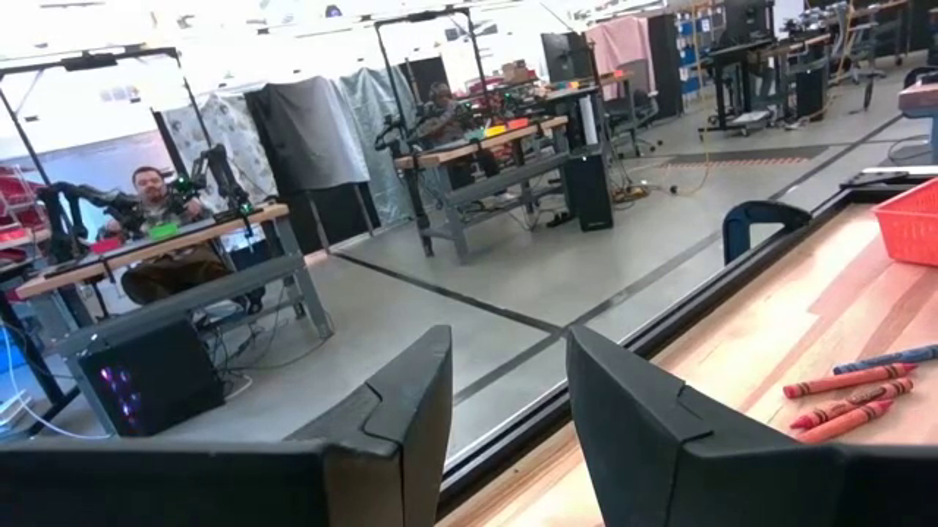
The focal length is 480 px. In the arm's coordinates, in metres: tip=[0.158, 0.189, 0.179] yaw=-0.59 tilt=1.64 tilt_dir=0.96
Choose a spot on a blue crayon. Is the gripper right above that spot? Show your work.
Blue crayon: at (865, 365)
Where the gripper would land: below the picture
Gap right in the picture ≈ 0.240 m
Gap up in the picture ≈ 0.213 m
Picture right, in the arm's axes = (cos(yaw), sin(yaw)) = (cos(-0.59), sin(-0.59)) = (0.831, -0.556)
Picture up, in the arm's axes = (-sin(yaw), cos(yaw)) = (0.556, 0.831)
Move = gap right × picture right + gap up × picture up = 0.240 × (0.831, -0.556) + 0.213 × (0.556, 0.831) = (0.318, 0.044) m
Target = tip + move = (0.158, 0.189) + (0.318, 0.044) = (0.476, 0.233) m
Distance to move = √(0.318² + 0.044²) = 0.321 m
Lined up (within 0.02 m)? 0.321 ≥ 0.02, so no
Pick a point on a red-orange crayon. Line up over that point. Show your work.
Red-orange crayon: at (894, 371)
Where the gripper would land: below the picture
Gap right in the picture ≈ 0.251 m
Gap up in the picture ≈ 0.200 m
Picture right, in the arm's axes = (cos(yaw), sin(yaw)) = (cos(-0.59), sin(-0.59)) = (0.831, -0.556)
Picture up, in the arm's axes = (-sin(yaw), cos(yaw)) = (0.556, 0.831)
Move = gap right × picture right + gap up × picture up = 0.251 × (0.831, -0.556) + 0.200 × (0.556, 0.831) = (0.320, 0.027) m
Target = tip + move = (0.158, 0.189) + (0.320, 0.027) = (0.478, 0.216) m
Distance to move = √(0.320² + 0.027²) = 0.321 m
Lined up before moving (within 0.02 m)? 0.321 ≥ 0.02, so no
